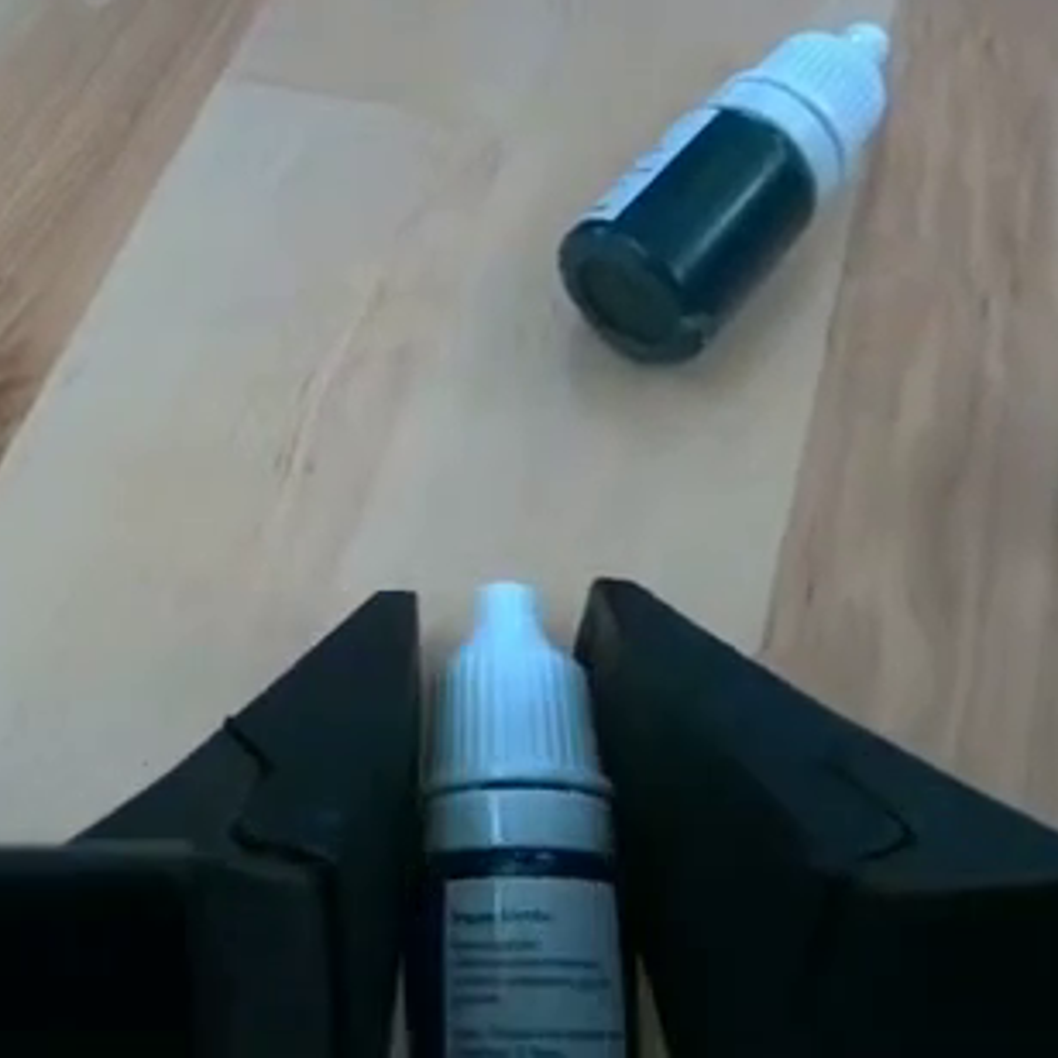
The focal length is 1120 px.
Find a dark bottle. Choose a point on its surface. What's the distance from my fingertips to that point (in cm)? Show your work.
Where the fingertips would meet: at (515, 645), depth: about 11.0 cm
Dark bottle: at (692, 228), depth: about 10.4 cm
Forward = object depth - fingertip depth = 10.4 - 11.0 = -0.6 cm
Right of the fingertips: about 1.6 cm
Down from the fingertips: about -4.0 cm
Total distance = sqrt(forward^2 + right^2 + down^2) = sqrt((-0.6)^2 + 1.6^2 + (-4.0)^2) = 4.3 cm
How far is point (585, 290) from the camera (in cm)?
11.1
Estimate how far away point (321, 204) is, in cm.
12.8
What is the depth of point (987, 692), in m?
0.10
